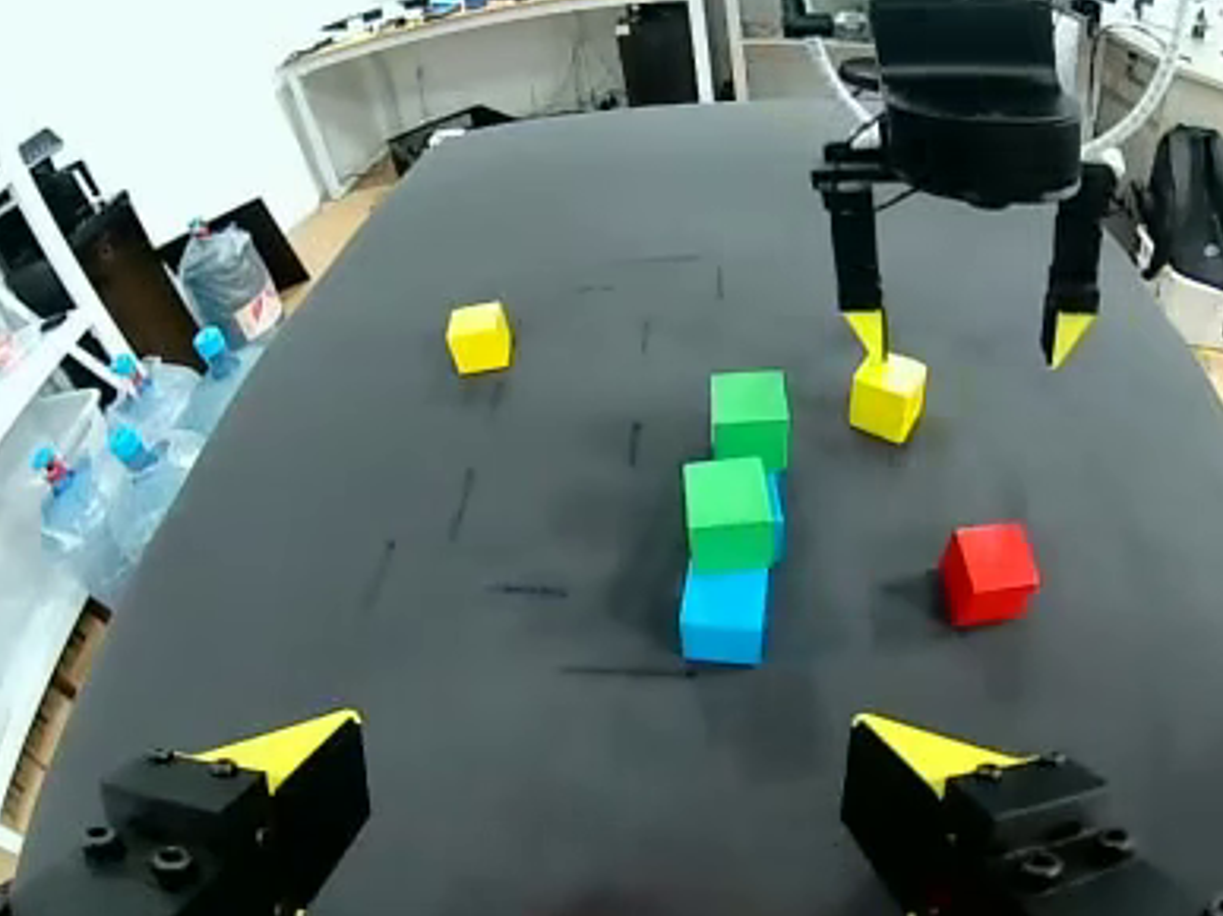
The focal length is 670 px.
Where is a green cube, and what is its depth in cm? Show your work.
Pixel: (731, 516)
Edges: (724, 458), (733, 568)
Span in the image = sqrt((733 - 724)^2 + (568 - 458)^2) = 110 px
Physical span: about 4.0 cm
Depth = focal length * physical span / span in the image = 670 * 4.0 / 110 = 24.4 cm
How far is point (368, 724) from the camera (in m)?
0.256
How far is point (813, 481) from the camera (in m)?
0.302
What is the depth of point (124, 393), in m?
1.177
